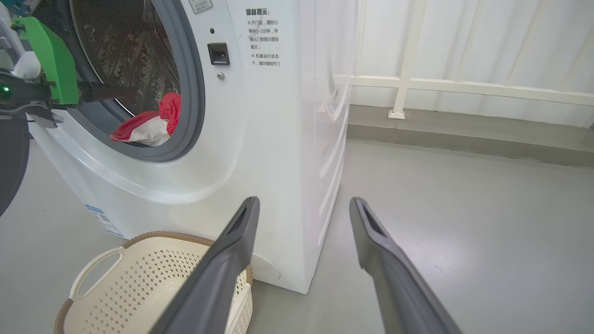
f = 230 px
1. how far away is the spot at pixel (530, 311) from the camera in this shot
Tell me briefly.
About 15.9 inches from the camera.
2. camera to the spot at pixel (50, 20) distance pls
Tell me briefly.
About 12.6 inches from the camera.
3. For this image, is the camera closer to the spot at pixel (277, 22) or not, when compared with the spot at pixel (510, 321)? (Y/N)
Y
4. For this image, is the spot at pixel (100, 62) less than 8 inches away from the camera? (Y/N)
N
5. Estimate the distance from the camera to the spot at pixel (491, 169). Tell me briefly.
The spot at pixel (491, 169) sits about 30.9 inches away.
